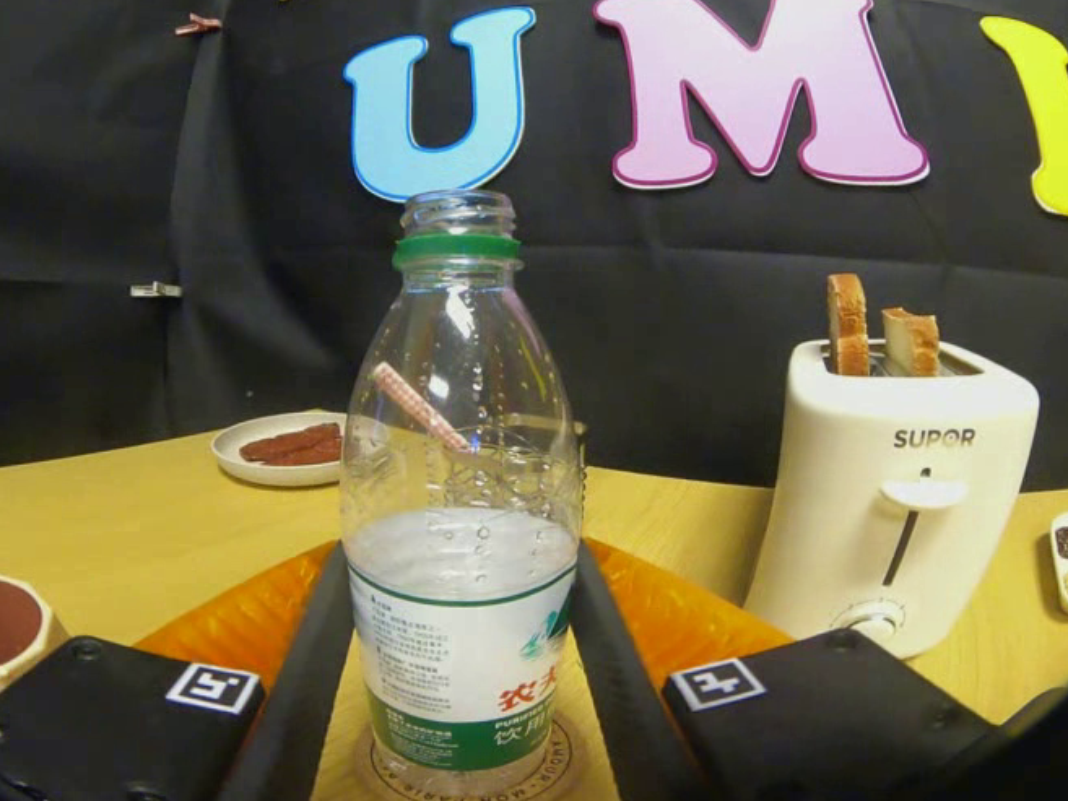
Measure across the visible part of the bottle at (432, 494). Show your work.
Actual size ≈ 5.9 cm
Edges: (338, 494), (581, 494)
Size in pixels = 581 − 338 = 243 px
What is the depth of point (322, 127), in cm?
80.2
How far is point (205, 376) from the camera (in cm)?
103.0
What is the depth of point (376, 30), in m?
0.72
